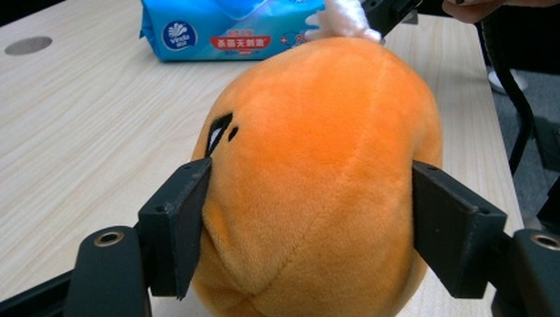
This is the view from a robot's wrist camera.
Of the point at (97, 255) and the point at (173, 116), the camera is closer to the point at (97, 255).
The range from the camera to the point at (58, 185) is 20 cm.
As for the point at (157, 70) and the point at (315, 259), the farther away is the point at (157, 70).
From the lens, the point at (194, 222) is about 8 cm away.
